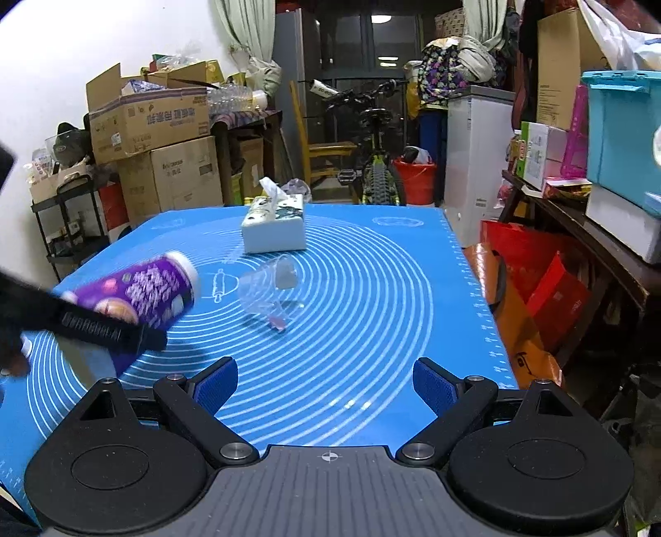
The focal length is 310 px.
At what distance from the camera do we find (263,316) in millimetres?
310

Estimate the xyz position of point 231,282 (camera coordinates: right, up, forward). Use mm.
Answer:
(-126, 10, 377)

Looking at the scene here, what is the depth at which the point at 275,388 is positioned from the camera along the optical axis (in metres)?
0.23

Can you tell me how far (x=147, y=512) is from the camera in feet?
0.11

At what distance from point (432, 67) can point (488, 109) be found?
84.1 centimetres

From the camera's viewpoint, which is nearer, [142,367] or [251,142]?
[142,367]

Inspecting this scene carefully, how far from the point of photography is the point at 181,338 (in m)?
0.28

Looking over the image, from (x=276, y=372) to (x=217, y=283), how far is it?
18.1 centimetres

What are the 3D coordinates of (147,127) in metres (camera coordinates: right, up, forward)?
(-0.656, 0.585, 0.851)

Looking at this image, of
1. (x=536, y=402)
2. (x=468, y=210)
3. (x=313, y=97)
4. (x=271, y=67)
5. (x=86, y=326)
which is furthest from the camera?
(x=313, y=97)

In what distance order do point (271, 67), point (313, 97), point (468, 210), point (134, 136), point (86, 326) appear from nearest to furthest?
point (86, 326) → point (134, 136) → point (468, 210) → point (271, 67) → point (313, 97)

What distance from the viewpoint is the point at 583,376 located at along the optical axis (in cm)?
50.4

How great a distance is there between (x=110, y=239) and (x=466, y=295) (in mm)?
1336

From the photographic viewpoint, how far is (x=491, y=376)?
22.4 cm

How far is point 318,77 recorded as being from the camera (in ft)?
7.92

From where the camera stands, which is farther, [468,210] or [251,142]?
[251,142]

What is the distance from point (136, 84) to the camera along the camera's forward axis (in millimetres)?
804

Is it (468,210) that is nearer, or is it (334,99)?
(334,99)

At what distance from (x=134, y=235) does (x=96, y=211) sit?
68.1cm

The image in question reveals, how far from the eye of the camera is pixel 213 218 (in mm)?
620

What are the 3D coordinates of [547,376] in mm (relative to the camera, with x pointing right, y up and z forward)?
(466, -185, 525)

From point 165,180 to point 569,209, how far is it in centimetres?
132.1

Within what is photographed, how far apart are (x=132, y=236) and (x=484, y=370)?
68.5 cm
